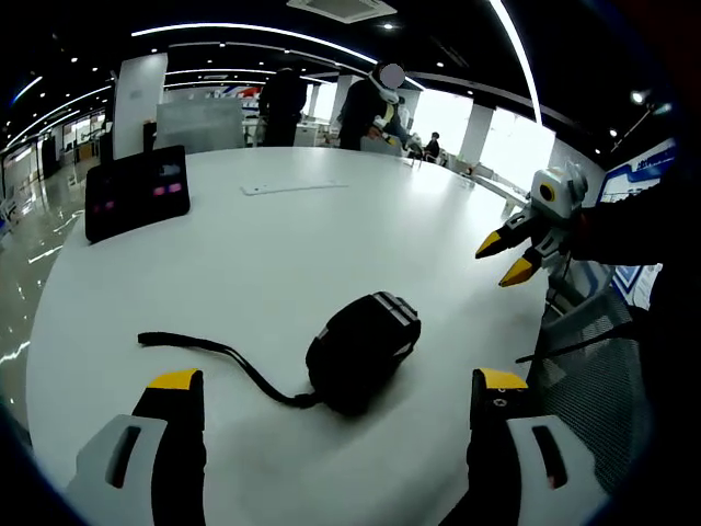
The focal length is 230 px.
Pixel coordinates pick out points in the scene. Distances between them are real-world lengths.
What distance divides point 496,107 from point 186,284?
6.66 m

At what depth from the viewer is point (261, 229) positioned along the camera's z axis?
367mm

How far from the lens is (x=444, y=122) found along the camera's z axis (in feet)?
16.31

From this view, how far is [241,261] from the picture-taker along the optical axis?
29.2 cm

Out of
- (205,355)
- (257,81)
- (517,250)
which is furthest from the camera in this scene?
(257,81)

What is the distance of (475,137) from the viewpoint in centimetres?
453.1

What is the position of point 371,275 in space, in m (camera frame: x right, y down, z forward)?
(0.038, 0.011, 0.325)

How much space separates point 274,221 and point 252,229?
0.05 m

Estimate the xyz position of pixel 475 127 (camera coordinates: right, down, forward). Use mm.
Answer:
(3337, -3560, 4420)

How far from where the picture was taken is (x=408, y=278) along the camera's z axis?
0.34 m

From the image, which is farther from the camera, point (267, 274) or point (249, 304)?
point (267, 274)

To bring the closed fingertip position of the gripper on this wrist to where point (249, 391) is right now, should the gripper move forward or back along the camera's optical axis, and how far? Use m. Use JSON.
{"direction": "forward", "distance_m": 0.044}

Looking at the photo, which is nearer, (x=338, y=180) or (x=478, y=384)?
(x=478, y=384)

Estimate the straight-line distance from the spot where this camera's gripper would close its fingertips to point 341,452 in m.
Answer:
0.09

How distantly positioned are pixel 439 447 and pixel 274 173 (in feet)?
2.39

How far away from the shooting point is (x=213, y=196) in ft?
1.46

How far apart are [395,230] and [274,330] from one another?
1.099 feet

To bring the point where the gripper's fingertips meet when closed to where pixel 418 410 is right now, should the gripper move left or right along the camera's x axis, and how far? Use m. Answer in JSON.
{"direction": "right", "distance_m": 0.065}

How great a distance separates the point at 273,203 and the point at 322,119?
6.40m

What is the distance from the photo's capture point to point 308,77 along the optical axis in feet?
17.96

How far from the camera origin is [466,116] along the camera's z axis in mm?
4481

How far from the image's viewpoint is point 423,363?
0.22m

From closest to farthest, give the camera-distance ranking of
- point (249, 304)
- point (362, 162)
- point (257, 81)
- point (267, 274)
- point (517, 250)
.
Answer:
point (249, 304) < point (267, 274) < point (517, 250) < point (362, 162) < point (257, 81)

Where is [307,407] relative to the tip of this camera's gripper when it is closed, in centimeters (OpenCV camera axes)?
(-3.4, 5.4, 4.5)

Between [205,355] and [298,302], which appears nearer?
[205,355]

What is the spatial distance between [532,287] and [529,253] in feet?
0.91

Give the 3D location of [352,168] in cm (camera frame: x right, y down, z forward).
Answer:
(2.9, -40.5, 88.6)
